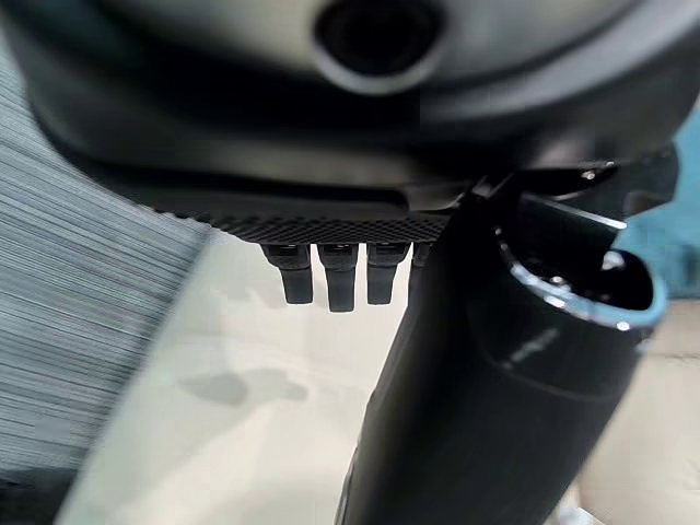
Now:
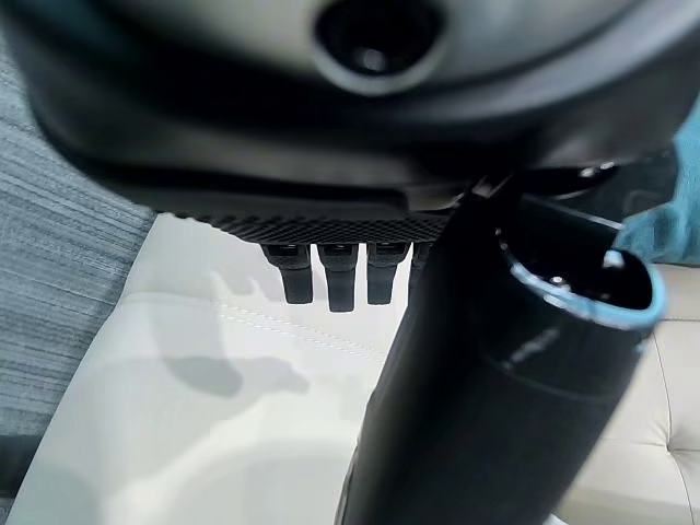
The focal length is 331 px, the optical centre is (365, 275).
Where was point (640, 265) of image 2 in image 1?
on the gripper
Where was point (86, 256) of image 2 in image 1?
[132, 293]
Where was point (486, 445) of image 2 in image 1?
on the gripper
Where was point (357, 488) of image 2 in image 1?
on the gripper
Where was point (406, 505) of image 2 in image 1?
on the gripper
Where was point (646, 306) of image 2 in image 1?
on the gripper
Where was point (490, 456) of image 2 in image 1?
on the gripper
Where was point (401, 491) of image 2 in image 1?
on the gripper
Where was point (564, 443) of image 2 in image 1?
on the gripper
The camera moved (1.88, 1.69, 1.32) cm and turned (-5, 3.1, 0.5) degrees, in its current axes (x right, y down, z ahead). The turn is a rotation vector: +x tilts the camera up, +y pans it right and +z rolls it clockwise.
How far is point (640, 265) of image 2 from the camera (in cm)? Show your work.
Match in image 1: it moves with the camera, so can't triangulate
Depth by eye ≈ 6.7 cm
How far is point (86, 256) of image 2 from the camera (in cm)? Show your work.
Match in image 1: (132, 293)
Lens distortion: small
With the camera's turn undone = (132, 293) rotated by (5, -3.1, -0.5) degrees = (104, 266)
Parallax in x = 104 - 86 = 18 px
Pixels from centre = 104 - 365 = -261 px
Depth = (focal length · move right - pixels from centre · move ahead) / parallax = (331 · 1.88 - (-261) · 1.32) / 18 = (622.28 - (-344.52)) / 18 = 966.8 / 18 = 53.7 cm
